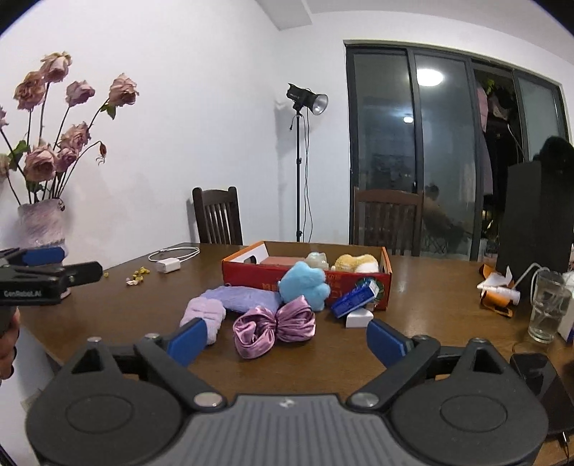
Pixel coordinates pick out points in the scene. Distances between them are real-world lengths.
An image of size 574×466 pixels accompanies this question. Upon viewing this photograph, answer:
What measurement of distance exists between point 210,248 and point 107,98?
683mm

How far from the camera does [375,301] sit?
42.2 cm

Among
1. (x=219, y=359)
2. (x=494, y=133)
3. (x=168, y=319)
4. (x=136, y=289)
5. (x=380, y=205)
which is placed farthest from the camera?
(x=494, y=133)

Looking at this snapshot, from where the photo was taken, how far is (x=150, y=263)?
0.784m

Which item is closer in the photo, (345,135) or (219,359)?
(219,359)

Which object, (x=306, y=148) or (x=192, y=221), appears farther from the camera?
(x=306, y=148)

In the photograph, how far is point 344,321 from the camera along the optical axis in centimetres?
42.8

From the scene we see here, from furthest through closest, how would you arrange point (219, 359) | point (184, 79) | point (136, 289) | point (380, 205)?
point (380, 205)
point (184, 79)
point (136, 289)
point (219, 359)

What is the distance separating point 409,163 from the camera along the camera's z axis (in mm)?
2010

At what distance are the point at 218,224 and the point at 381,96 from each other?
71.27 inches

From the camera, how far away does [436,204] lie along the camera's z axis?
6.672ft

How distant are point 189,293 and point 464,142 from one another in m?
2.393

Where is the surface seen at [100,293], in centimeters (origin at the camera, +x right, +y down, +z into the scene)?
(-45.9, 8.4, 52.9)

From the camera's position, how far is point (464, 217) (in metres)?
1.961

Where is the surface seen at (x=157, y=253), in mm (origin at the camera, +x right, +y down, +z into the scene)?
(-486, -19, 907)

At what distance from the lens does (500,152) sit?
2.047m

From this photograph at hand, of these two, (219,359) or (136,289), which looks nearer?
(219,359)

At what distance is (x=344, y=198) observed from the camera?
2140mm

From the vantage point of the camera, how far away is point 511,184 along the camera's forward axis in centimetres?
54.3

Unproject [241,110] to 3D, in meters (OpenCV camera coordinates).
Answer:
(-0.297, -0.941, 1.481)

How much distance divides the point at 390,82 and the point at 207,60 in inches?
64.08

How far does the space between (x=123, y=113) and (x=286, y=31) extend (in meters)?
2.078

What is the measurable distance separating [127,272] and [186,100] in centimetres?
81.7
